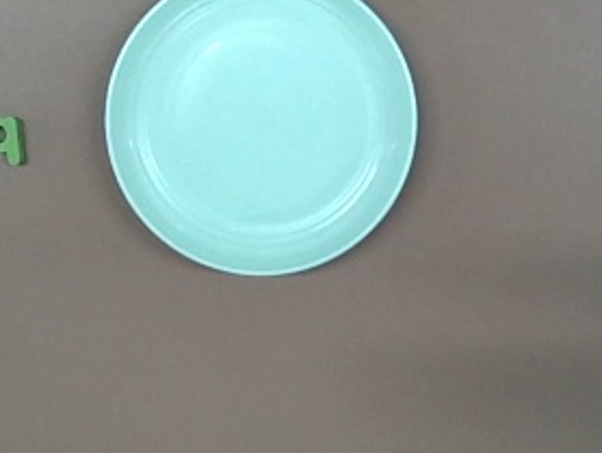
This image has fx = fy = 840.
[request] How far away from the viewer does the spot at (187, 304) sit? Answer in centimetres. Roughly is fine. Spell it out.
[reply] fifty-eight centimetres
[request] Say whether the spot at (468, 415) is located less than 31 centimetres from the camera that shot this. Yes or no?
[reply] no
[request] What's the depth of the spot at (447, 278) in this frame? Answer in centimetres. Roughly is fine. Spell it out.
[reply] fifty-eight centimetres
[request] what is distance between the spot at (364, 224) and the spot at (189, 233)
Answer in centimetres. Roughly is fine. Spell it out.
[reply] twelve centimetres
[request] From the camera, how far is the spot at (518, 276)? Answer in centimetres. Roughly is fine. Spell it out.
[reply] fifty-eight centimetres
